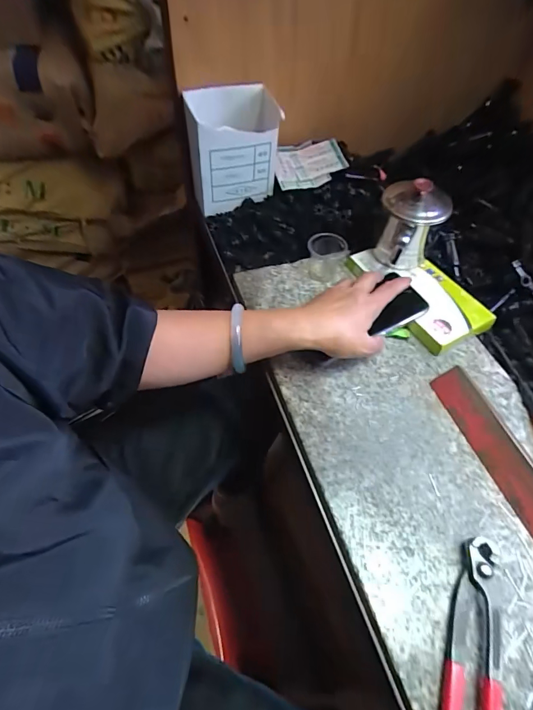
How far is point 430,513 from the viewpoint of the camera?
1.157ft

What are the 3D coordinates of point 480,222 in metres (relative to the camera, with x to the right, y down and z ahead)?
(0.334, -0.207, 0.598)

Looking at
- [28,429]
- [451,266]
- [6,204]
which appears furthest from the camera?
[6,204]

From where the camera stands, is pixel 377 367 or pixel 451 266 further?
pixel 451 266

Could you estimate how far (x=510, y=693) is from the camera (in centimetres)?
28.1

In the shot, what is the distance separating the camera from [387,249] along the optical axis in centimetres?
52.0

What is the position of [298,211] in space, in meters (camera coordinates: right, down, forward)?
(0.051, -0.229, 0.611)

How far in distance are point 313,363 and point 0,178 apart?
3.087 ft

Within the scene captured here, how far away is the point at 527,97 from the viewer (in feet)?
2.400

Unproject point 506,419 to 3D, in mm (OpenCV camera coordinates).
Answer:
(261, 70, 417)

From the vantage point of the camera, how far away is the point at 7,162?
89.3cm

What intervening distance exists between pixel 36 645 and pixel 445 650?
28.3 cm

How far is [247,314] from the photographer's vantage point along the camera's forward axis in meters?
0.393

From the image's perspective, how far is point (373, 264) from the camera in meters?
0.529

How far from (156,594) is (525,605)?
315 millimetres

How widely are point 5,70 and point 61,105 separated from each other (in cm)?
11.0

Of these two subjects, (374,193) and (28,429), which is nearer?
(28,429)

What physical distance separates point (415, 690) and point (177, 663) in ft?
0.643

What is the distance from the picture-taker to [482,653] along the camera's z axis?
0.956 feet

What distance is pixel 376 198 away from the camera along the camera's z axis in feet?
2.035

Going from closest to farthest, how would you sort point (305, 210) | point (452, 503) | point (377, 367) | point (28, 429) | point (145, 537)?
point (28, 429) < point (452, 503) < point (145, 537) < point (377, 367) < point (305, 210)

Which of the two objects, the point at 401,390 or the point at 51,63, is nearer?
the point at 401,390

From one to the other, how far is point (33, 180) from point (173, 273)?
0.493 metres
